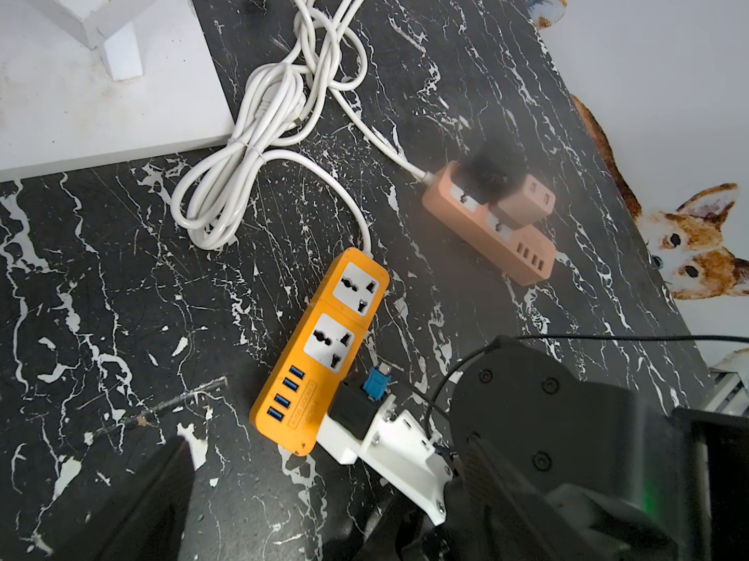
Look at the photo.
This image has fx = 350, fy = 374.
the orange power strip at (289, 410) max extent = 6.1 in
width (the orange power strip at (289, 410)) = 2.0 in
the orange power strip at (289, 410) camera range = 10.0 in
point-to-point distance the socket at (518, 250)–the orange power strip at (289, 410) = 11.1 in
